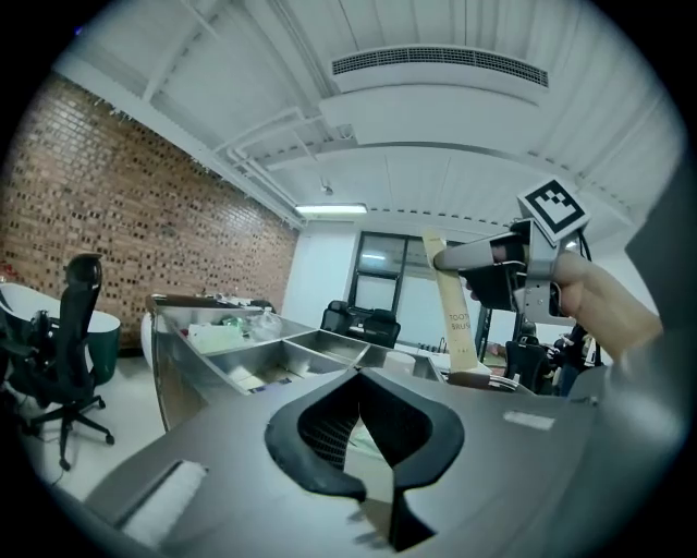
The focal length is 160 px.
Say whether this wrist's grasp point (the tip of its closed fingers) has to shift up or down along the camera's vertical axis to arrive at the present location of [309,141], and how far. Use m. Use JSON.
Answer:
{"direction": "up", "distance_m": 1.695}

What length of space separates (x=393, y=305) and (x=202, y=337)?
290.3cm

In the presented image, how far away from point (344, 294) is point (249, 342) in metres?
2.514

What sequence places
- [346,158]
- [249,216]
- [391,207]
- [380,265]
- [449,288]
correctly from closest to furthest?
[449,288] → [346,158] → [249,216] → [391,207] → [380,265]

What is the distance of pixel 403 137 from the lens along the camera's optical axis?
1044mm

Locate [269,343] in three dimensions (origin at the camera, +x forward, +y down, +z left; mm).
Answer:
(360, 156, 198)

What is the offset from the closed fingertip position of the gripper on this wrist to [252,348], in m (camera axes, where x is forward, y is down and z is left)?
(0.201, 0.095, 0.223)

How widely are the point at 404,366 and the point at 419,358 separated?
15.8 cm

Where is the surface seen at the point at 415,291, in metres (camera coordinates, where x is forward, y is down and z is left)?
(2.913, 0.216, -1.187)

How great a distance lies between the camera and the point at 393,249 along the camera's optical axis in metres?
3.130

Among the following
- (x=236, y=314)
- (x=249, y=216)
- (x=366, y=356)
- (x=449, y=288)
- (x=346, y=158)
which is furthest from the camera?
(x=249, y=216)

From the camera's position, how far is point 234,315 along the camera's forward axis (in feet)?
1.897

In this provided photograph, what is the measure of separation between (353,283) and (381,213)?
146.0 cm

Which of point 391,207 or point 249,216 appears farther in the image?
point 391,207

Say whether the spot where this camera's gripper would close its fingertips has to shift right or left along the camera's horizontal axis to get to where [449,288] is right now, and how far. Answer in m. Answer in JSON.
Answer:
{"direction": "right", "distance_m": 0.119}

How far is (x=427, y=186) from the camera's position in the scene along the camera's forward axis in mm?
1960

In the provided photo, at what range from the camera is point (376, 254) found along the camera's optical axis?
3.218 m

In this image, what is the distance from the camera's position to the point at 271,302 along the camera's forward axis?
119.77 inches

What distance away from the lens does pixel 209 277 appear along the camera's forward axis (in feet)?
6.121

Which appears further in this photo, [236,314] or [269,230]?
[269,230]

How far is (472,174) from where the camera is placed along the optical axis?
4.918ft

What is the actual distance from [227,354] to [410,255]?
3.155 m

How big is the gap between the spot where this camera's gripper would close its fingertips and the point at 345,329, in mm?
2119

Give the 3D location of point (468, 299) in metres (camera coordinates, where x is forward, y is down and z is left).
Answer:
(2.601, 0.350, -2.132)

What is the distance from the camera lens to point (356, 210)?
221.6cm

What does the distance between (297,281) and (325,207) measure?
1676 millimetres

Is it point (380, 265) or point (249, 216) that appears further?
point (380, 265)
